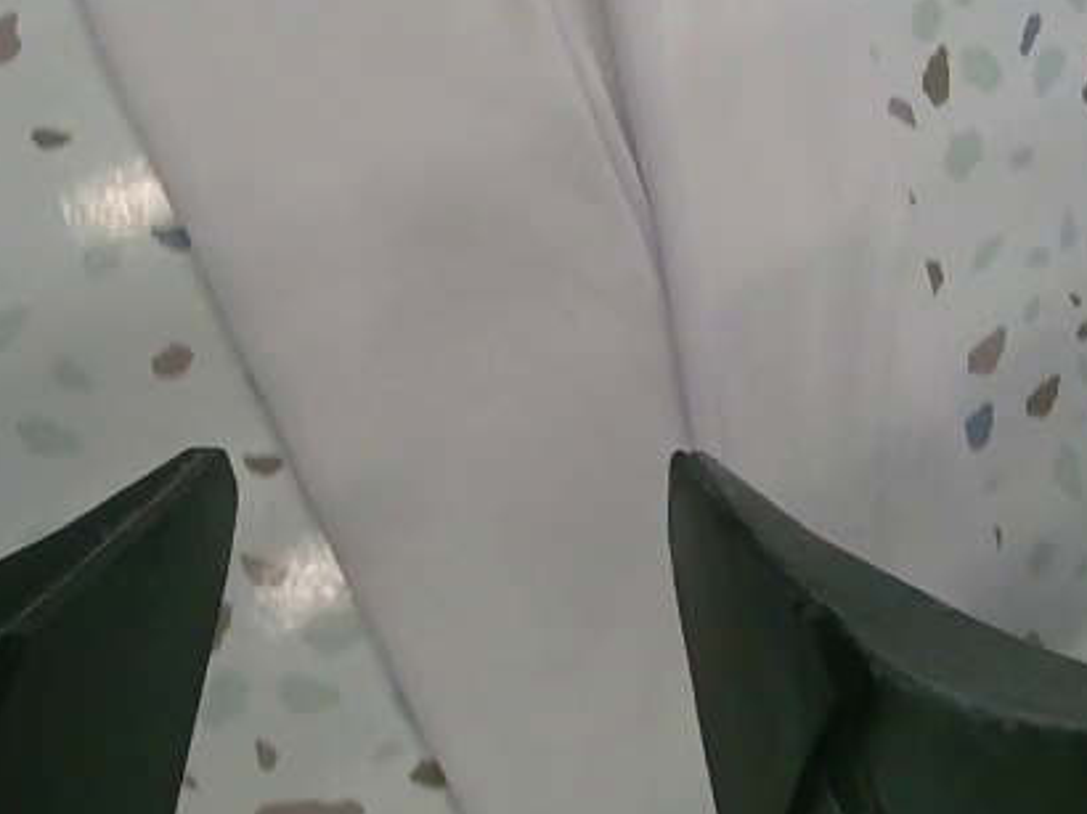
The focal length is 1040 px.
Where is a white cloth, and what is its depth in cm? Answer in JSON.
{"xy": [367, 91], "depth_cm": 28.0}
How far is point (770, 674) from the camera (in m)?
0.095
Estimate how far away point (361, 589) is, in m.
0.279
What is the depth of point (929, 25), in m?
0.348
